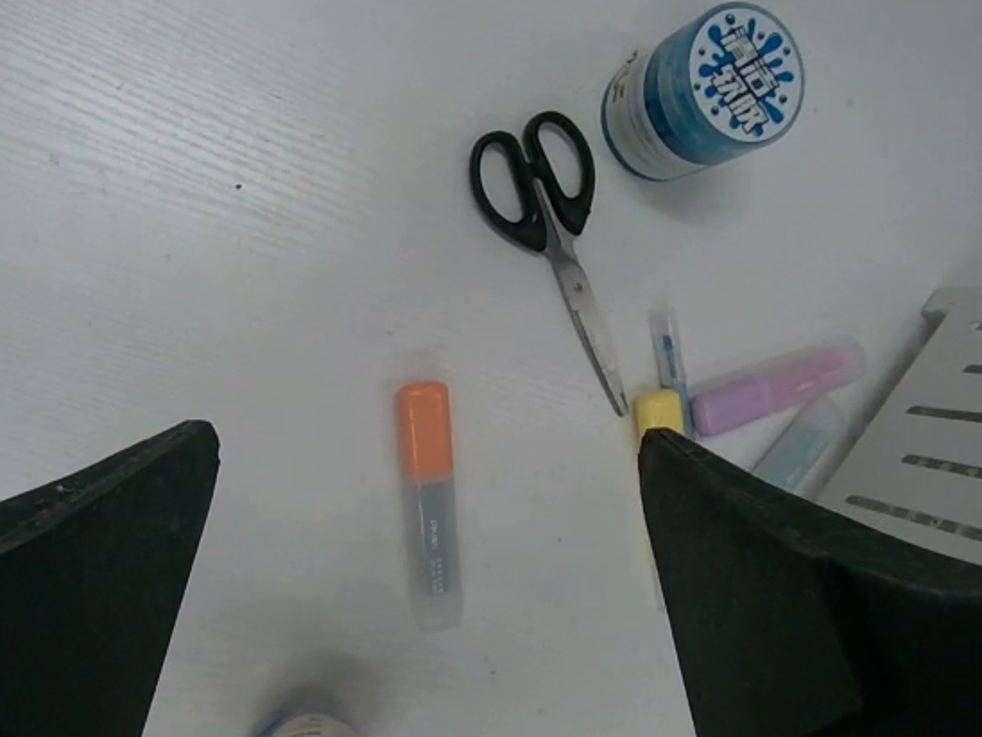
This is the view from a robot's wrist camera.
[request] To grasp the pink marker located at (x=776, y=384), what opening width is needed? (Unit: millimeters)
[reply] 27mm
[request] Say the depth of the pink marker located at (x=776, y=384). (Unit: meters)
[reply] 0.379m
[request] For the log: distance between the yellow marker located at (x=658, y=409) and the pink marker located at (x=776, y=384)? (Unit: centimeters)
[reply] 7.7cm
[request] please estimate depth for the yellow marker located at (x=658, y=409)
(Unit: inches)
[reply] 14.0in
